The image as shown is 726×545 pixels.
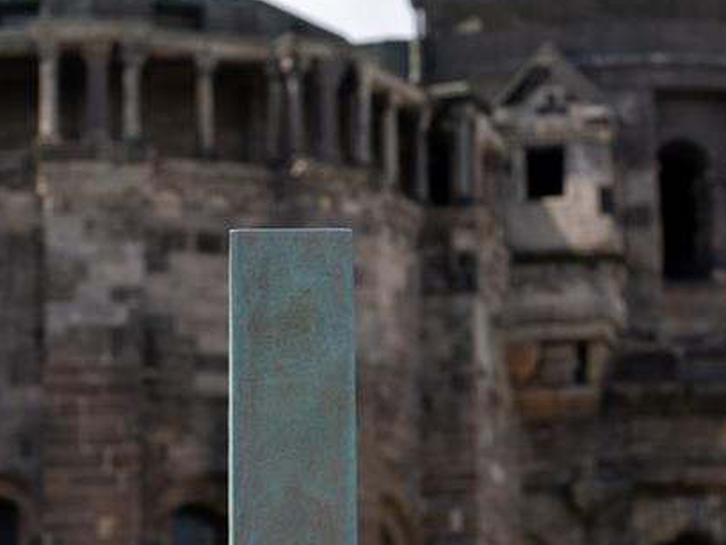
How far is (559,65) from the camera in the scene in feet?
137

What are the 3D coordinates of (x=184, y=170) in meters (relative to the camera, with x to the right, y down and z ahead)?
(-2.06, -1.18, 37.26)

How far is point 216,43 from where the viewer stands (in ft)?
124

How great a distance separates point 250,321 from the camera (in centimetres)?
1493

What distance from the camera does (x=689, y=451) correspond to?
42526mm

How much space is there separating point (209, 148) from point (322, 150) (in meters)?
1.38

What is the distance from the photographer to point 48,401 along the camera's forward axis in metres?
36.4

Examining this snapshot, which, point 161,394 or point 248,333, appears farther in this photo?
point 161,394

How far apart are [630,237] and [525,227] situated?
7.93ft

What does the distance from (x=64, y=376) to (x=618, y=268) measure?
8754 mm

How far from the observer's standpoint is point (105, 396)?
36.3 m

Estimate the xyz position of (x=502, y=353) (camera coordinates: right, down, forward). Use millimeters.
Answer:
(1790, 1038, 41386)

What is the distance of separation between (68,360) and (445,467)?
523 centimetres

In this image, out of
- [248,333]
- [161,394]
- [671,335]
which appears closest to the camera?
[248,333]

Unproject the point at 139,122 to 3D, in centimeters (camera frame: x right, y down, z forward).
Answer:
(-257, -173, 3727)

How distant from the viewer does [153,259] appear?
3688 cm

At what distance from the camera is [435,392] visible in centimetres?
3936

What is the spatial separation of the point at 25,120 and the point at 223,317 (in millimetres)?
3512

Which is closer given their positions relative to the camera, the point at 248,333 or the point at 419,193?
the point at 248,333

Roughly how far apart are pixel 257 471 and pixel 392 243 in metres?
24.1

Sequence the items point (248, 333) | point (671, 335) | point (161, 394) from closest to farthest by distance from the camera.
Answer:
point (248, 333) → point (161, 394) → point (671, 335)

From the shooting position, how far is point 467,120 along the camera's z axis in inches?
1587
